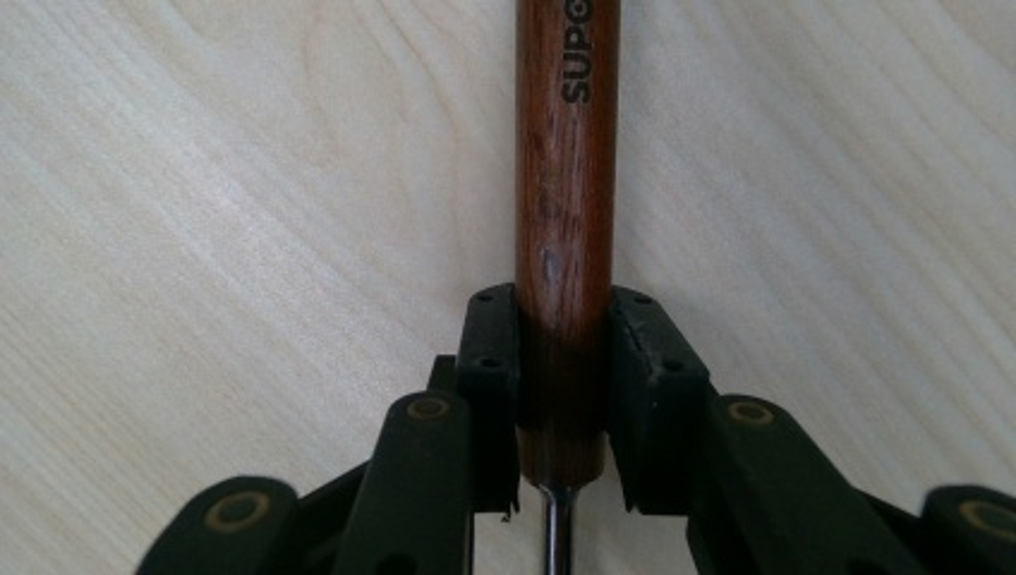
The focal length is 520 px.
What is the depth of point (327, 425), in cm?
11.4
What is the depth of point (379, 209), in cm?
10.7
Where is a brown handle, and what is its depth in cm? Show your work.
Position in the image: (569, 180)
Endpoints: (516, 245), (612, 245)
Apparent size = 612 - 516 = 96 px
Physical size ≈ 1.5 cm
Depth = focal length * physical size / apparent size = 520 * 1.5 / 96 = 8.1 cm
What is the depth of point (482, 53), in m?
0.103
